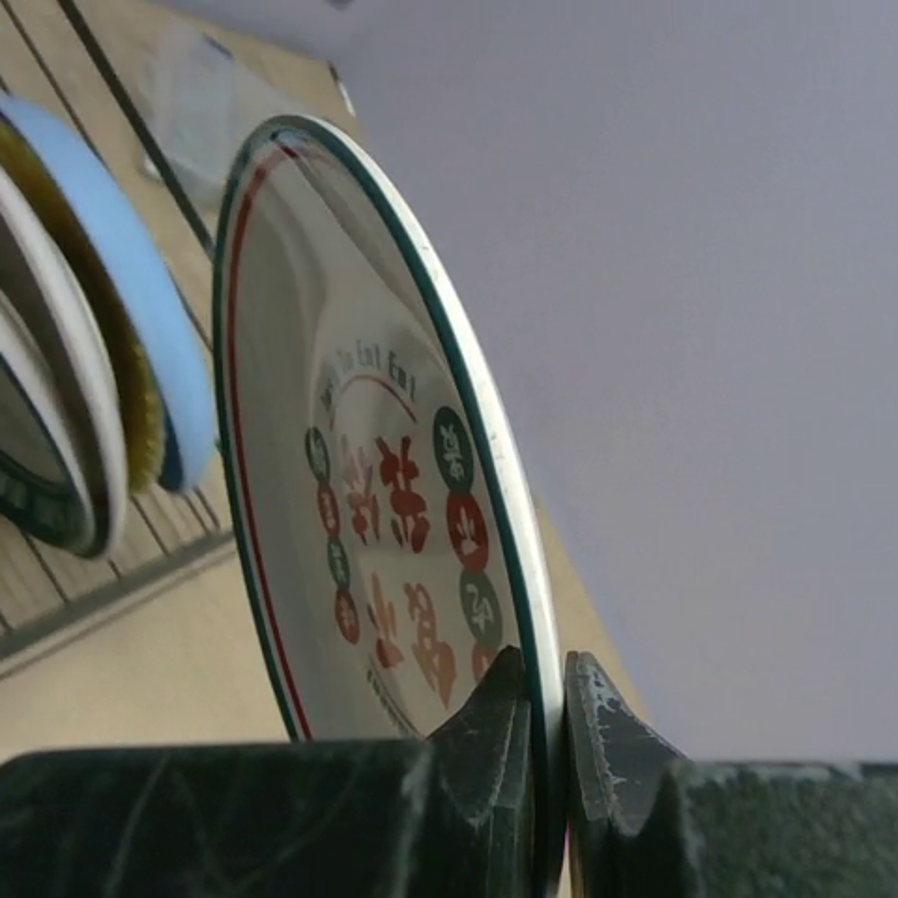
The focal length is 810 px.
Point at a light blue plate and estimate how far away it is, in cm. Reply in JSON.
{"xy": [105, 214], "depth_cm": 31.4}
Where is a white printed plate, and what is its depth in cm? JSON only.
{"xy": [382, 504], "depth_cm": 17.7}
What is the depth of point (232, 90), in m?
0.65
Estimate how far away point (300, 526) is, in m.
0.21
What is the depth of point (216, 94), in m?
0.63
